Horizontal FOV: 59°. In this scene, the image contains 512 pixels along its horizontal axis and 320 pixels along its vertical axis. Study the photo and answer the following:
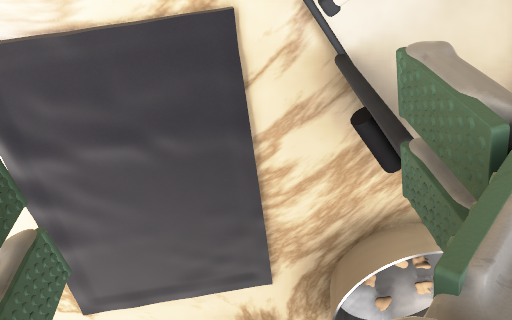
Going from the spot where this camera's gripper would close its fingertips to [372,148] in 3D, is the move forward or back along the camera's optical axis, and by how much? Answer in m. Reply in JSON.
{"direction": "forward", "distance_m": 0.146}

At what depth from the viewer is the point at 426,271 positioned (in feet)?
1.456

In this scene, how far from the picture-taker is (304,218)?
0.394m

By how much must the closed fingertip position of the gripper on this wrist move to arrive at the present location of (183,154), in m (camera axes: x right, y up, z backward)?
(-0.042, 0.008, -0.203)

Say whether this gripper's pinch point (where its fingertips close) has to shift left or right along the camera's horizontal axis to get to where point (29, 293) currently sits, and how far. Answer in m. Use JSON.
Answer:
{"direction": "left", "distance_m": 0.051}

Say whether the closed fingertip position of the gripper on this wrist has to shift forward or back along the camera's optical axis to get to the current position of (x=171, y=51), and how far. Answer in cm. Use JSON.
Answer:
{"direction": "forward", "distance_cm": 15.8}

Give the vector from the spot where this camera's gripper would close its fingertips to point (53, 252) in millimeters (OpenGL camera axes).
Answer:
(-52, -26, -7)

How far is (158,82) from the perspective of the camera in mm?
304

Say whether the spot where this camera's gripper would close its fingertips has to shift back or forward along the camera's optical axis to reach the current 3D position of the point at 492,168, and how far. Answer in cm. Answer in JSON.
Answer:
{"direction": "back", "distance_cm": 4.9}

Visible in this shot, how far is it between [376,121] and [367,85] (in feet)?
0.070

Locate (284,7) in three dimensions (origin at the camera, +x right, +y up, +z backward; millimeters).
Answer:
(19, 99, -292)

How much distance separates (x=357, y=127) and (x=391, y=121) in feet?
0.158

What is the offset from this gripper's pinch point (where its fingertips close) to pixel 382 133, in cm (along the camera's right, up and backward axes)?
(9.0, 2.0, -13.8)

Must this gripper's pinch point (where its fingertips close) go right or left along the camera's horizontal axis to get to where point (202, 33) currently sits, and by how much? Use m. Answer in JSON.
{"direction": "left", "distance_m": 0.022}

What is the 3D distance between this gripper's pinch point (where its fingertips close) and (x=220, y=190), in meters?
0.228

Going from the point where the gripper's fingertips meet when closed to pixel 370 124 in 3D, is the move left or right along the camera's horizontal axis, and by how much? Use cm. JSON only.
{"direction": "right", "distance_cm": 8.1}

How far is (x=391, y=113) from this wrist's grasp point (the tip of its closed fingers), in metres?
0.128

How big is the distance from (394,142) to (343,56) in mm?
104

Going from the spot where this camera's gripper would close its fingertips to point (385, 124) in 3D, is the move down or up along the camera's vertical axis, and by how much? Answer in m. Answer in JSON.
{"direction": "up", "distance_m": 0.021}

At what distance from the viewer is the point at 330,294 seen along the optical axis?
1.413 feet
